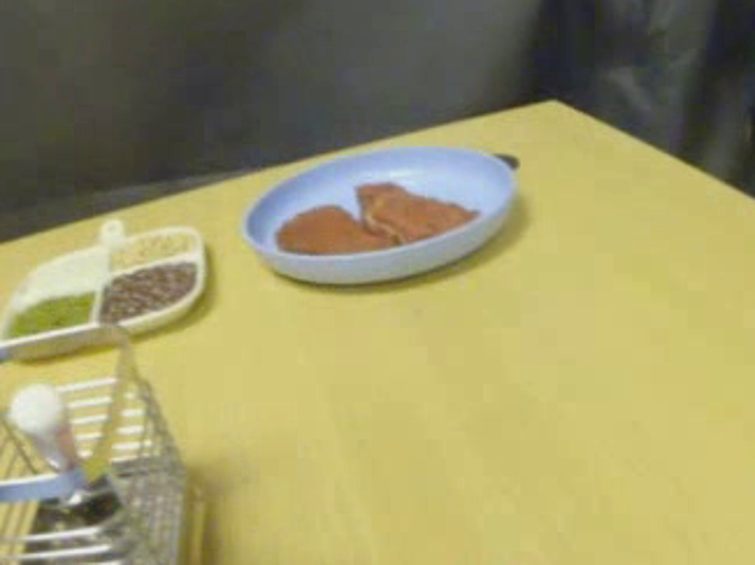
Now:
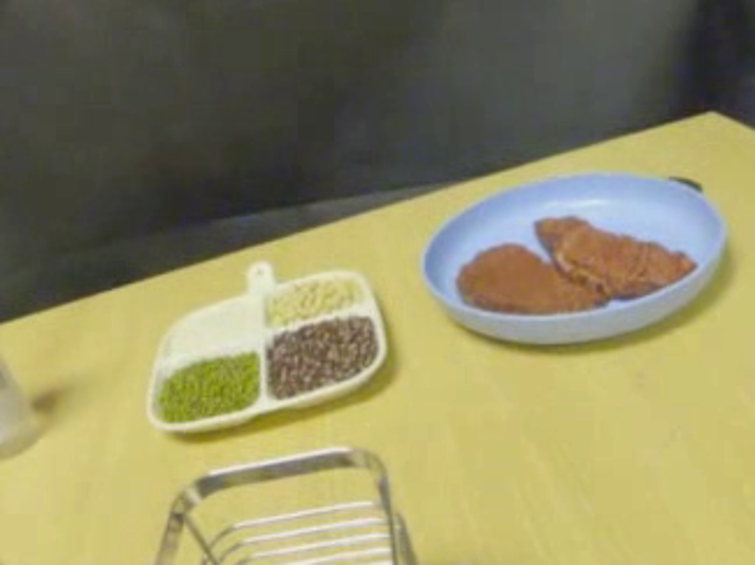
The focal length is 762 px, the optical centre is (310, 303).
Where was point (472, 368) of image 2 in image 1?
[274, 303]
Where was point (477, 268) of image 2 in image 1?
[296, 224]
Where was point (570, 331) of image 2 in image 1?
[359, 272]
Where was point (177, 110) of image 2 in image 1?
[58, 87]
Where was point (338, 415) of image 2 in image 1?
[154, 341]
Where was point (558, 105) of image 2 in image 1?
[409, 92]
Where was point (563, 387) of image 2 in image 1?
[345, 319]
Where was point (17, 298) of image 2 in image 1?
out of view
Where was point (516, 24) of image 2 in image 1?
[373, 16]
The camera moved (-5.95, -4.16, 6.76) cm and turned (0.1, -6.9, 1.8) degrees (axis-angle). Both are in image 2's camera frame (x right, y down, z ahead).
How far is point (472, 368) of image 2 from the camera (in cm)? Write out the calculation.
Match in image 1: (274, 303)
Lens distortion: too large to triangulate
Depth ≈ 44.4 cm
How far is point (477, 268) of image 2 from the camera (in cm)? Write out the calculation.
Match in image 1: (296, 224)
Lens distortion: too large to triangulate
Depth ≈ 52.2 cm
